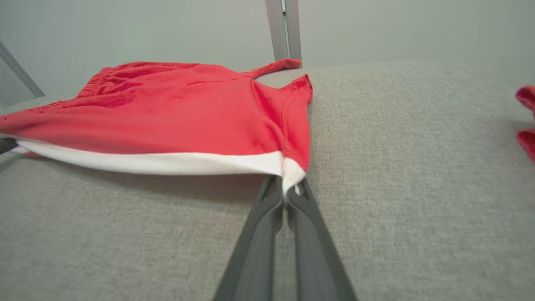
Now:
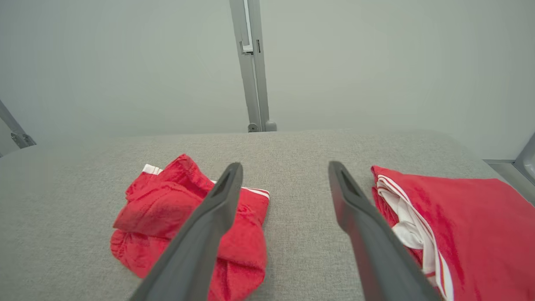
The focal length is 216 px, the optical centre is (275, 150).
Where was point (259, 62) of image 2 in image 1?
out of view
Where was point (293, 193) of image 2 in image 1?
[348, 144]
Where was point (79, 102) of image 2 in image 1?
[86, 56]
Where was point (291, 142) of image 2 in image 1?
[338, 71]
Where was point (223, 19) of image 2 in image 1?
out of view
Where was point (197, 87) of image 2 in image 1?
[210, 26]
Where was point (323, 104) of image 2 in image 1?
[378, 42]
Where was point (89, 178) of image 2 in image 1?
hidden
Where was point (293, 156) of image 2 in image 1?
[343, 88]
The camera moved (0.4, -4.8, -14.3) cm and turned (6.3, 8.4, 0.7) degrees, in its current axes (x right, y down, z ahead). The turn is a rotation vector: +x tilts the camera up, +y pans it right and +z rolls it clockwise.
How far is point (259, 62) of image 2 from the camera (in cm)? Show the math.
Match in image 1: out of view, so can't triangulate
Depth ≈ 61.1 cm
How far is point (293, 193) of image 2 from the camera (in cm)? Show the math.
Match in image 1: (348, 144)
Lens distortion: small
Without the rotation = (348, 144) rotated by (-6.3, -8.4, -0.7) degrees = (314, 167)
Disparity in y = 167 - 193 = -26 px
Pixels from centre = 167 - 150 = 17 px
Depth = (focal length · move down - pixels from centre · move ahead) / disparity = (216 · (-4.8) - 17 · (-14.3)) / (-26) = (-1036.8 - (-243.1)) / (-26) = -793.7 / (-26) = 30.5 cm
